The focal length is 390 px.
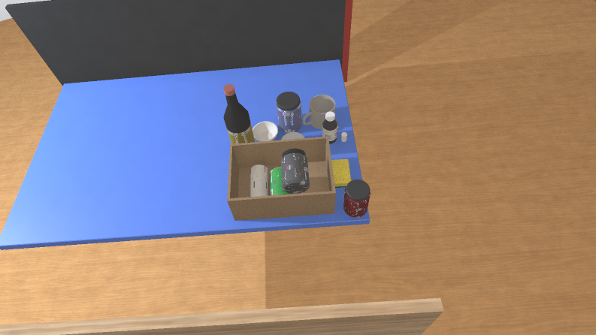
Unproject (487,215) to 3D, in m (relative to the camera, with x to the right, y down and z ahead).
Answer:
(1.003, 0.256, 2.095)

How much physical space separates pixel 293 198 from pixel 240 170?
269mm

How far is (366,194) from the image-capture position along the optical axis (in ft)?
3.498

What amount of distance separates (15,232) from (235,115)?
30.83 inches

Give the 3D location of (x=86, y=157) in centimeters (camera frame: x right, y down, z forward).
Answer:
(-74.2, -3.6, 133.0)

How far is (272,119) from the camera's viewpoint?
1385 mm

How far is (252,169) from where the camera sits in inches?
47.48

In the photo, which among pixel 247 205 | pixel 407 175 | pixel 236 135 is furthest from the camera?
pixel 407 175

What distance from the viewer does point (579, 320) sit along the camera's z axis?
5.865ft

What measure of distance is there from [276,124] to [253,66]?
326mm

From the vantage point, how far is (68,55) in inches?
56.87

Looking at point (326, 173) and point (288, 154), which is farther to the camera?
point (326, 173)

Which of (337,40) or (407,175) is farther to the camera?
(407,175)

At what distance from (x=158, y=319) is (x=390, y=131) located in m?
2.058

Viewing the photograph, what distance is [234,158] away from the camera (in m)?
1.187

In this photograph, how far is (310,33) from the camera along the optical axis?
4.717 ft

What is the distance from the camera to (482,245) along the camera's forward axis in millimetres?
2005

